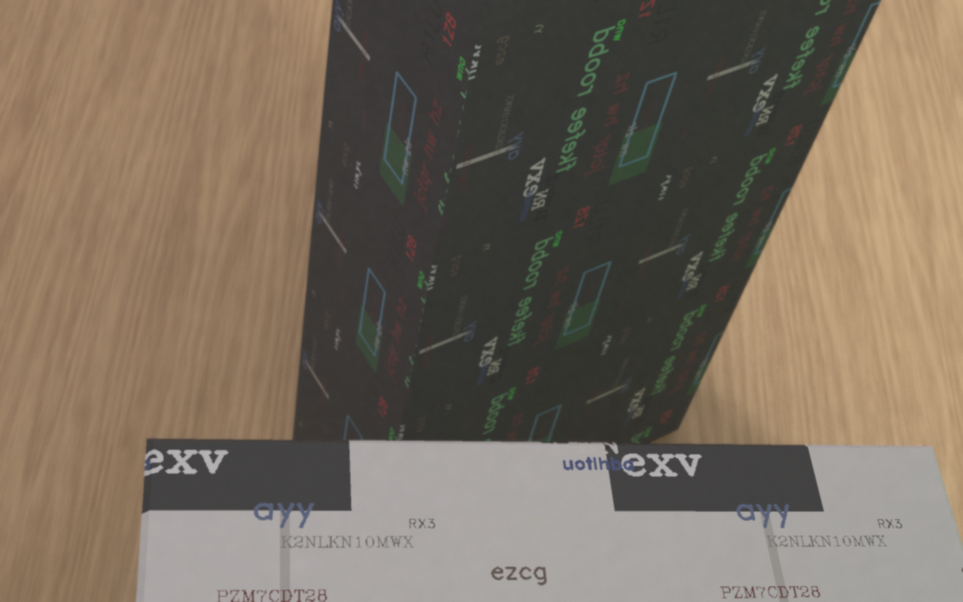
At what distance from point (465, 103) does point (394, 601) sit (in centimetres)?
8.9

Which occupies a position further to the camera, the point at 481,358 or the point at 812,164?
the point at 812,164

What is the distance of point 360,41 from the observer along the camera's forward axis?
0.241 meters

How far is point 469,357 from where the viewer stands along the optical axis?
0.281 meters

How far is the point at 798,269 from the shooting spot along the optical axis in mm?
415

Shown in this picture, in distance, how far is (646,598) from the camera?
0.156 meters

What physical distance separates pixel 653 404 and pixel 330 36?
5.48 inches

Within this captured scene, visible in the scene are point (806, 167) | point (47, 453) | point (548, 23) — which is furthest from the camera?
point (806, 167)

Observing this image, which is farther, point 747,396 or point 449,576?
point 747,396

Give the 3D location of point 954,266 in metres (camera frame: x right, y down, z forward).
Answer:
(0.136, -0.010, 0.424)

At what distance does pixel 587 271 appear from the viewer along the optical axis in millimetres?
280

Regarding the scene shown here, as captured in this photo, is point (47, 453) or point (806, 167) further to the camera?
point (806, 167)

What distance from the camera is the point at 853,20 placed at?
0.861ft

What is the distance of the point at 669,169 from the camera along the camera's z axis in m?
0.268

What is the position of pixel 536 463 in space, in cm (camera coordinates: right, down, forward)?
(0.6, 1.8, 16.5)

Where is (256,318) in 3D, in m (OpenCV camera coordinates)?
(-0.057, 0.005, 0.377)

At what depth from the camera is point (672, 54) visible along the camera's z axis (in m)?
0.239

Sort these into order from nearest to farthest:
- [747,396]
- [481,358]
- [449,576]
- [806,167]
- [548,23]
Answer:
[449,576], [548,23], [481,358], [747,396], [806,167]

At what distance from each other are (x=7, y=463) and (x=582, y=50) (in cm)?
18.8

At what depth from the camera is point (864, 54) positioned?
475 mm

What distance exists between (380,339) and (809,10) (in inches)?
3.88

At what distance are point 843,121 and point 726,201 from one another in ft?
0.591
